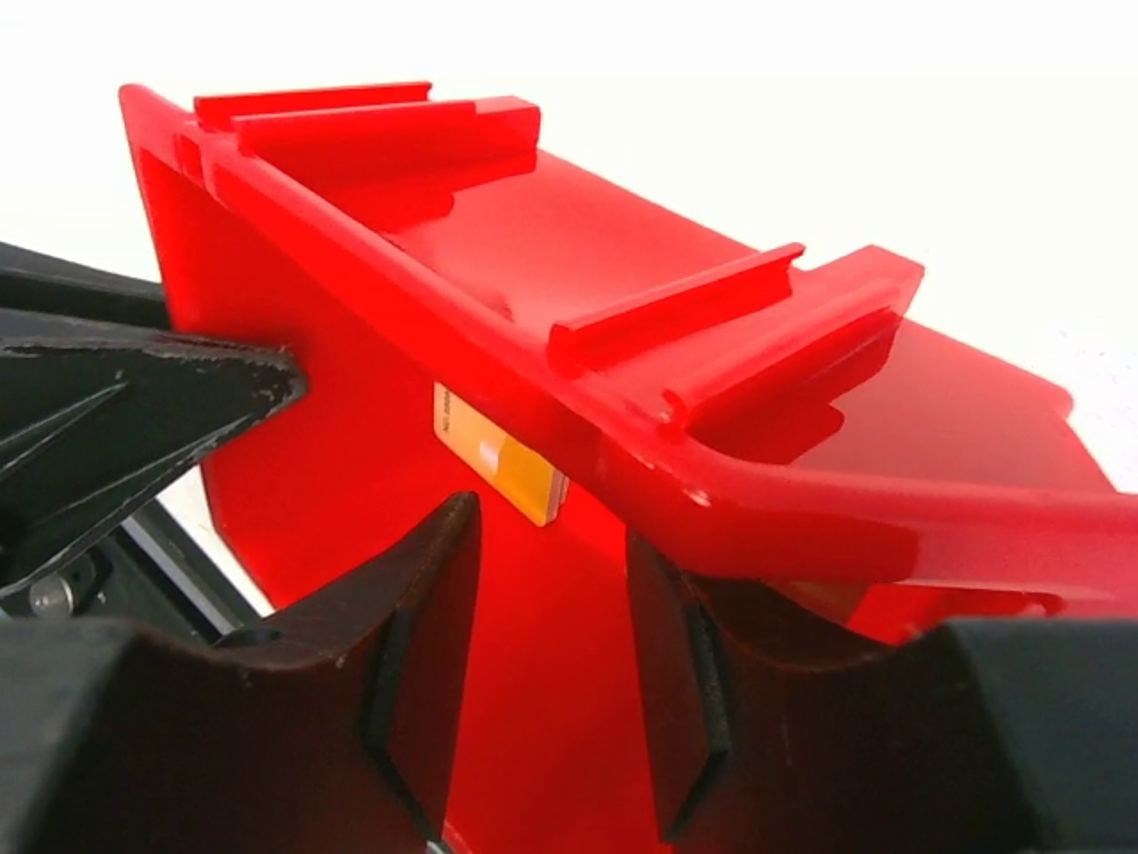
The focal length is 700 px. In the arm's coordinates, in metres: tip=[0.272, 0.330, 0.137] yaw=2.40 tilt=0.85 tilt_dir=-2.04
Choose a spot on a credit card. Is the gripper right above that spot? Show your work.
Credit card: pixel (498, 459)
Where the gripper would land: (657, 452)
Error right in the picture ≈ -0.029 m
Error up in the picture ≈ 0.006 m
Picture right, in the arm's axes = (cos(yaw), sin(yaw)) = (cos(2.40), sin(2.40)) = (-0.737, 0.675)
Picture up, in the arm's axes = (-sin(yaw), cos(yaw)) = (-0.675, -0.737)
Move = error right * picture right + error up * picture up = -0.029 * (-0.737, 0.675) + 0.006 * (-0.675, -0.737) = (0.017, -0.024) m
New position = tip + move = (0.272, 0.330) + (0.017, -0.024) = (0.289, 0.306) m
Length of the move = sqrt(0.017^2 + (-0.024)^2) = 0.029 m
Lined up (within 0.02 m)? 0.029 >= 0.02, so no
